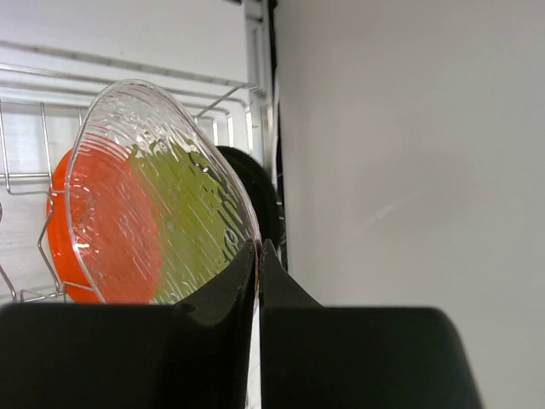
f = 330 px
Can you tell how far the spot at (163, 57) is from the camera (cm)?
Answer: About 38.6 cm.
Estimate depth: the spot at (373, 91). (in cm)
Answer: About 43.6 cm.
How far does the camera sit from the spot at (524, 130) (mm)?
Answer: About 321 mm.
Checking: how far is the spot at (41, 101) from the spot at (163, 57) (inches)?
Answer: About 5.5 in.
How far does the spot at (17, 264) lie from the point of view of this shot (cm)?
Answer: About 30.2 cm.
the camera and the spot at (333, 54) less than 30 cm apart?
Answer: No.
